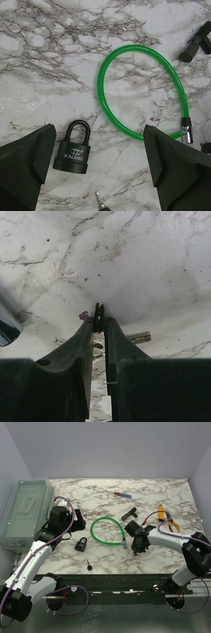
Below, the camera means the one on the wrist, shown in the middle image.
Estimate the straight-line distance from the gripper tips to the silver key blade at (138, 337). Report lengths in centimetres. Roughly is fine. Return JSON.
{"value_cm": 3}

